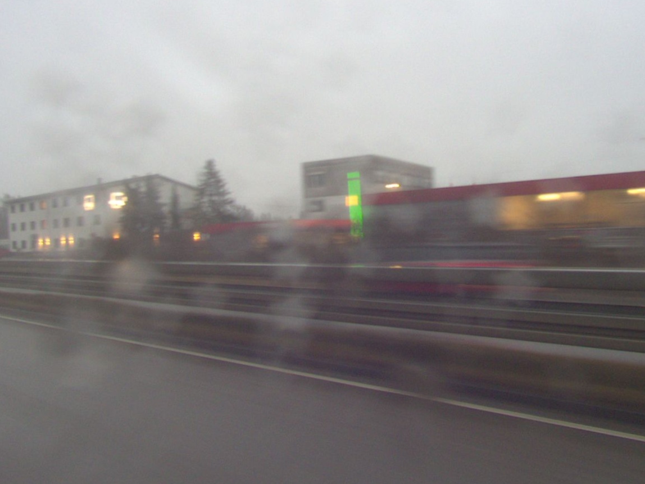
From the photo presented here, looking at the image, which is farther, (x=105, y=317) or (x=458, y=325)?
(x=105, y=317)

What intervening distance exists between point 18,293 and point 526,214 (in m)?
18.2

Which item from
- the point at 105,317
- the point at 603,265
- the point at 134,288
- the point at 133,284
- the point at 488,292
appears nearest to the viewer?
the point at 603,265

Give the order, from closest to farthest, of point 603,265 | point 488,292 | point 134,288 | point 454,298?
point 603,265 < point 488,292 < point 454,298 < point 134,288

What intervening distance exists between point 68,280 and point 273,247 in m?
15.4

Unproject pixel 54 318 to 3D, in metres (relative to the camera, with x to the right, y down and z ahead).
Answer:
(-5.90, 1.63, 12.37)

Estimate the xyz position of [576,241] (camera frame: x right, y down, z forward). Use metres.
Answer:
(9.27, -0.02, 20.41)

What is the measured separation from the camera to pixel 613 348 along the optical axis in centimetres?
520

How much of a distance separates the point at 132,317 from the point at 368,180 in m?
59.7

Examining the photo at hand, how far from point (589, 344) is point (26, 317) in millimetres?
12140

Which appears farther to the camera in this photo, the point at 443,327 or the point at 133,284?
the point at 133,284

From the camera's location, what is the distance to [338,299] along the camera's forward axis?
25.6 ft

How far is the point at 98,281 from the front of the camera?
44.7 feet

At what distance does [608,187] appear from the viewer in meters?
36.3

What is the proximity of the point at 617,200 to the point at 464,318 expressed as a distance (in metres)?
34.7

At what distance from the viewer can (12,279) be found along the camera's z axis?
596 inches

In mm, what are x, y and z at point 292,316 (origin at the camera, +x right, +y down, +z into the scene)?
(-425, 1025, 7985)

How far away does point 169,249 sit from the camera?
36.8 meters

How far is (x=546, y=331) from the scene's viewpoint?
5671 millimetres

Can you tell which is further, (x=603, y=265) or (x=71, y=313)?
(x=71, y=313)

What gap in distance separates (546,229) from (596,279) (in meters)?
17.1

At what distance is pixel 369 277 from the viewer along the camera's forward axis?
7.37m

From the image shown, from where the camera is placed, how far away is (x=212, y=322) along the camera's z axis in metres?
10.1
